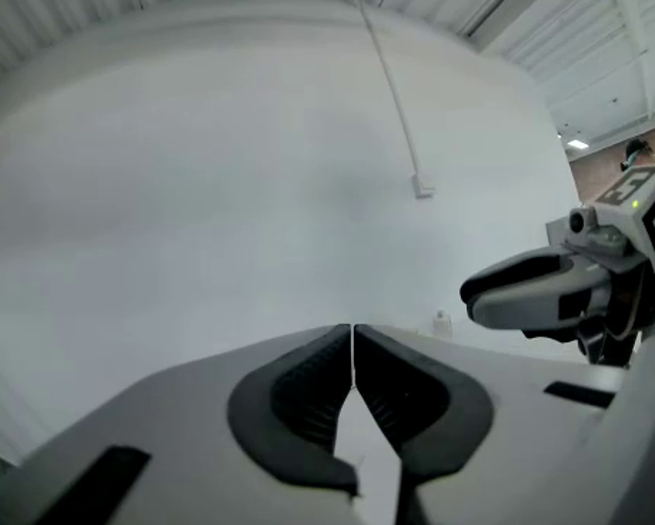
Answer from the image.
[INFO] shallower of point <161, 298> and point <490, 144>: point <161, 298>
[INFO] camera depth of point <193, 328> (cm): 63.4
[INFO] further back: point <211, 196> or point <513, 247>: point <513, 247>
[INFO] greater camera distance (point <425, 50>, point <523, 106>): point <523, 106>
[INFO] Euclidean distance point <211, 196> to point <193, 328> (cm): 42.1
